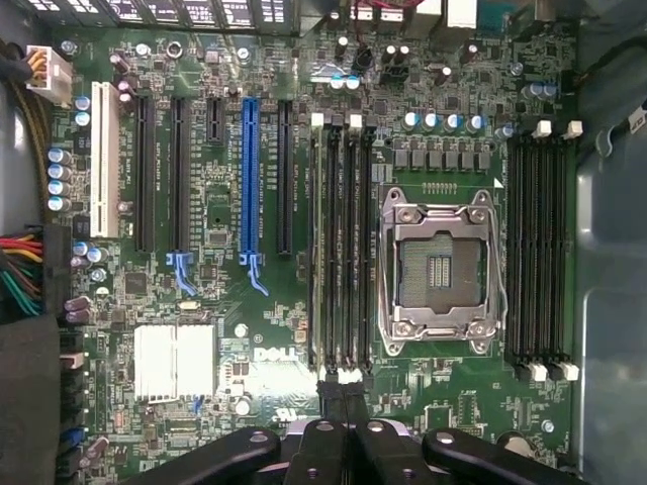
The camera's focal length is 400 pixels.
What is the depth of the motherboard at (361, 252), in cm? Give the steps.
True size ~ 30.4 cm
Endpoints: (73, 256), (571, 250)
Size in pixels = sqrt((571 - 73)**2 + (256 - 250)**2) = 498 px
Distance = focal length * true size / size in pixels = 400 * 30.4 / 498 = 24.4 cm
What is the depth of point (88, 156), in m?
0.23
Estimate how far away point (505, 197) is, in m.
0.25
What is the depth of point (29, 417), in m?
0.18
